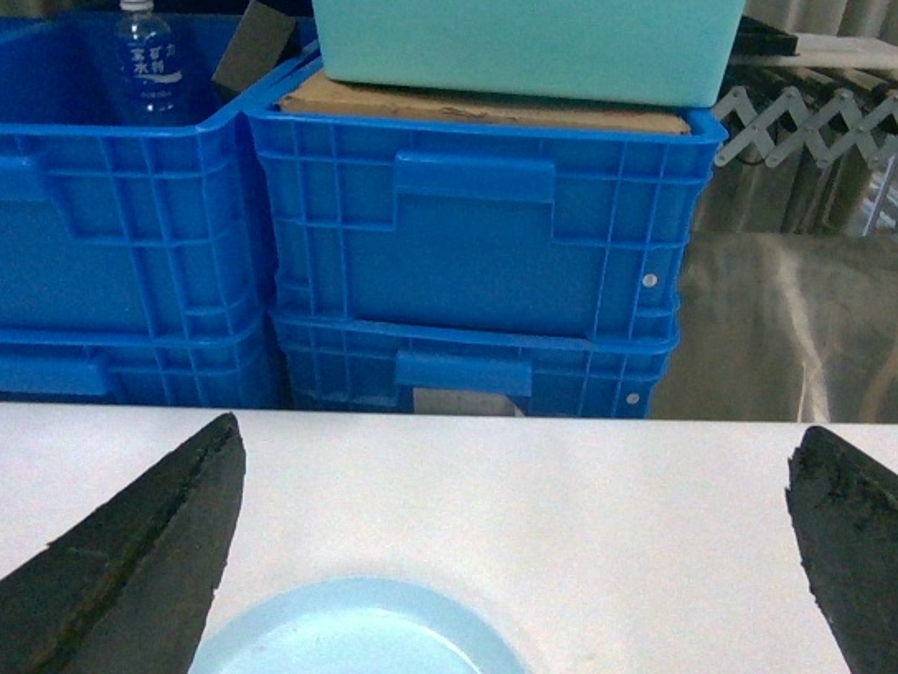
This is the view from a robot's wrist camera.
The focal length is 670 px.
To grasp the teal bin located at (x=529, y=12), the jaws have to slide right.
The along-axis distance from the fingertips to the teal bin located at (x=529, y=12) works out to 16.5 in.
